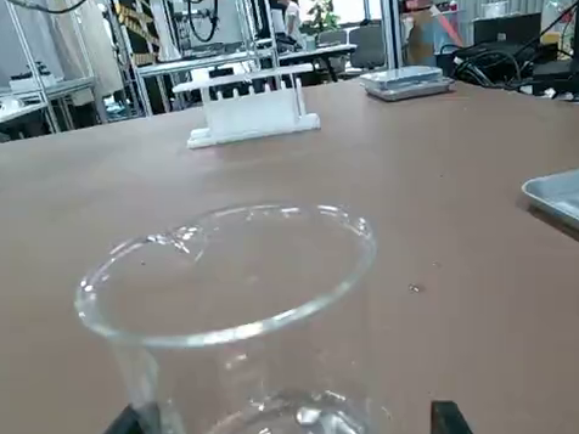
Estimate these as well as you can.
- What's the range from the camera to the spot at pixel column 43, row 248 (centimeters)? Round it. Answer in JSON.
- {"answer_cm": 46}
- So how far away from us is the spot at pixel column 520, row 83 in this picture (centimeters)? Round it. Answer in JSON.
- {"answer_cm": 85}
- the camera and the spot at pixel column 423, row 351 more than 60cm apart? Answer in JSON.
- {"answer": false}
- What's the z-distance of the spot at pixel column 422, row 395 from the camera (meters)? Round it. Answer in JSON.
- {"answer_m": 0.20}
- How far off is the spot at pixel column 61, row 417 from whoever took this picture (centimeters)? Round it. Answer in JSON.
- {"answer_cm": 23}
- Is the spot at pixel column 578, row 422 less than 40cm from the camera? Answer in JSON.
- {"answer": true}
